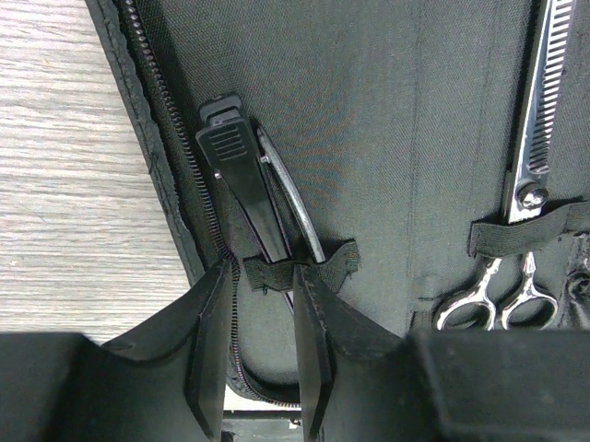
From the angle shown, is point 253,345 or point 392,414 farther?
point 253,345

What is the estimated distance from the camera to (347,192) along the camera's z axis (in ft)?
0.455

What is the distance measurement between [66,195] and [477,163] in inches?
5.52

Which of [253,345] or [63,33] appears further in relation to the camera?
[253,345]

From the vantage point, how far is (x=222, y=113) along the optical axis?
11.7 cm

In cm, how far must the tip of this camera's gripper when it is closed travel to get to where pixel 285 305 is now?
2.4

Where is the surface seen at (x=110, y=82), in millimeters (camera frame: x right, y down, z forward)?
(-55, -41, 114)

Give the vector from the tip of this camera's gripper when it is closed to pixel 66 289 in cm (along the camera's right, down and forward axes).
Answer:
(-7.9, 0.9, 0.5)

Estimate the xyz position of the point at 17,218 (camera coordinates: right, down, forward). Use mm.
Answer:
(-98, -1, 134)

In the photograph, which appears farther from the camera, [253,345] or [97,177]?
[253,345]

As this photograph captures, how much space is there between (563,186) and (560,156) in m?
0.013

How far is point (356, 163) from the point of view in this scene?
0.437ft

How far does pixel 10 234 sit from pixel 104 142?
54 mm

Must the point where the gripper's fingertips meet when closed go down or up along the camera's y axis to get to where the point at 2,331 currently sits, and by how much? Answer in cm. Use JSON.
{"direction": "down", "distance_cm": 3.0}

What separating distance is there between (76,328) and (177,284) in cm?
5.1

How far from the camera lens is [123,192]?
13.4 cm

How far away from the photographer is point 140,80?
110 mm

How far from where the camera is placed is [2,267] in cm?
14.4

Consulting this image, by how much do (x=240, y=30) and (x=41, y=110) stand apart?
65 mm

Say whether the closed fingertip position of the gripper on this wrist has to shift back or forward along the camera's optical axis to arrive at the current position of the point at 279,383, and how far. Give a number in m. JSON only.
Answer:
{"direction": "forward", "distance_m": 0.041}

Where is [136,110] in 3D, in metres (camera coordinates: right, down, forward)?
(-0.047, -0.032, 0.114)

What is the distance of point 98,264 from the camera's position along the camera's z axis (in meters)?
0.149

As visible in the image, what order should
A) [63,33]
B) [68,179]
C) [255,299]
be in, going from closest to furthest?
1. [63,33]
2. [68,179]
3. [255,299]

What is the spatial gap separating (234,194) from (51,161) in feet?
0.201

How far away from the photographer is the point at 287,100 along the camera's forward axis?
0.392 feet

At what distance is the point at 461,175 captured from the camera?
0.140m

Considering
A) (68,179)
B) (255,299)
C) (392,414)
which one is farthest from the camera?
(255,299)
